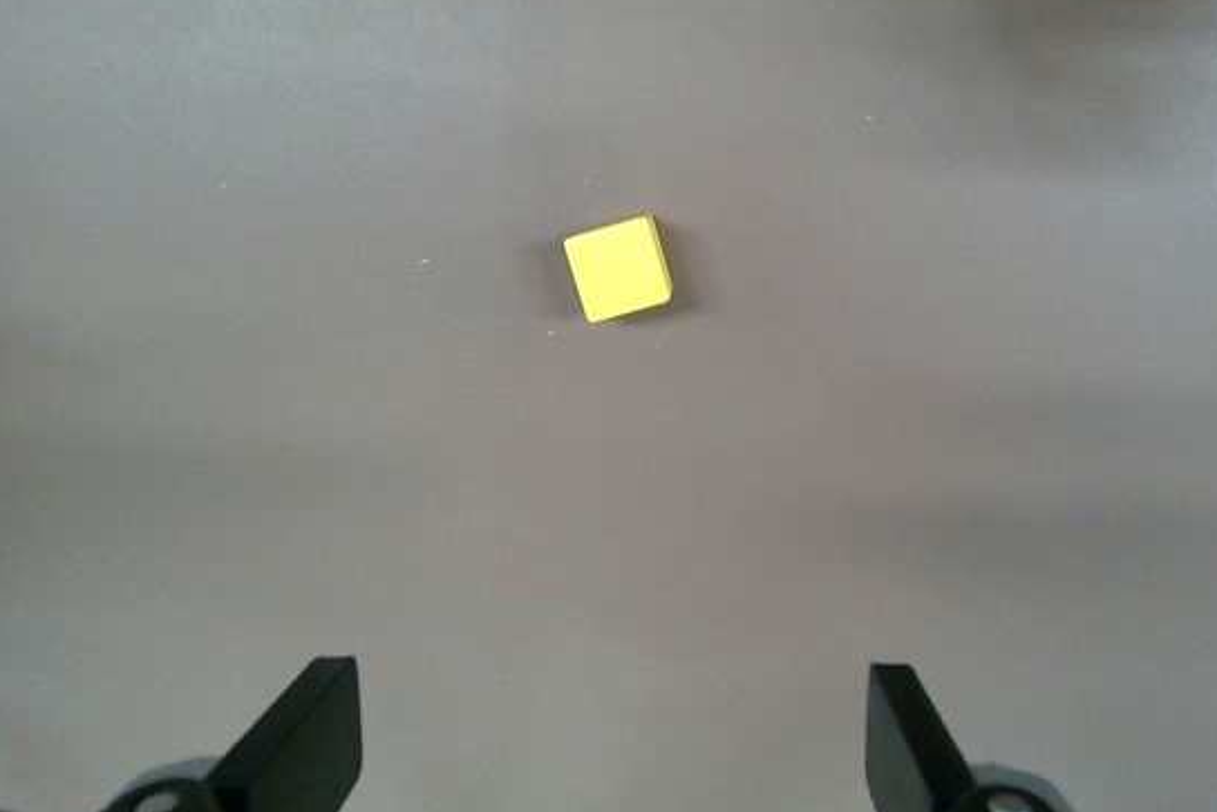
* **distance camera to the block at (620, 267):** 49 centimeters
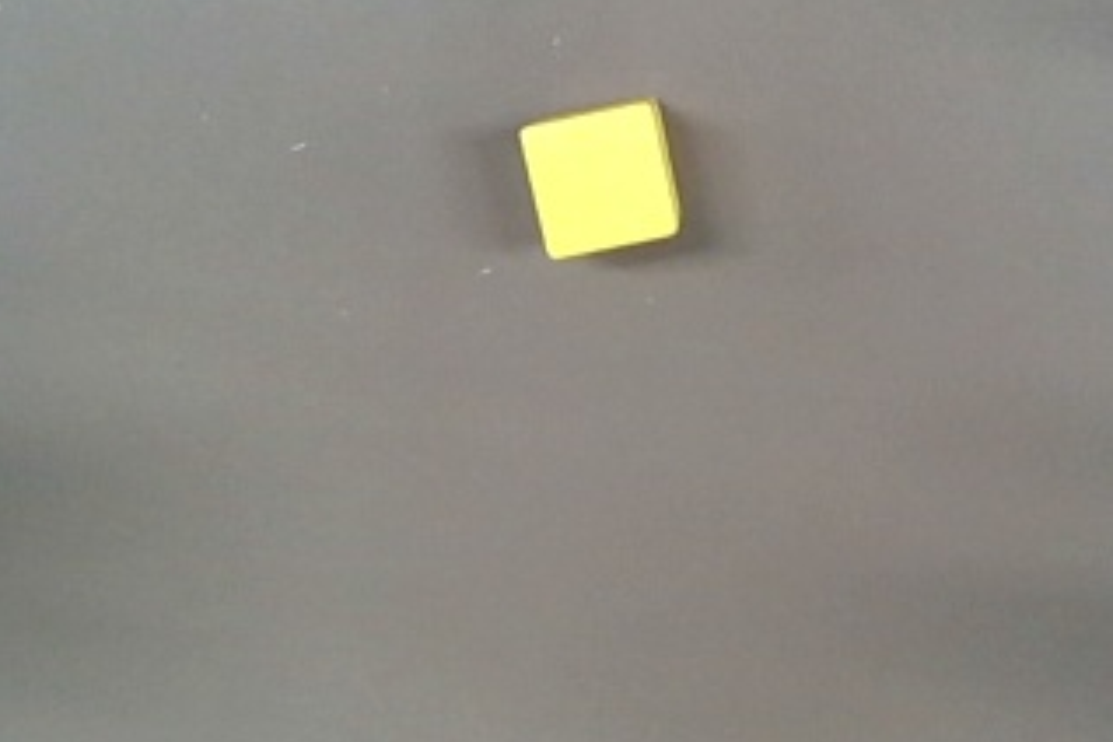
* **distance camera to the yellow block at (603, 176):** 49 centimeters
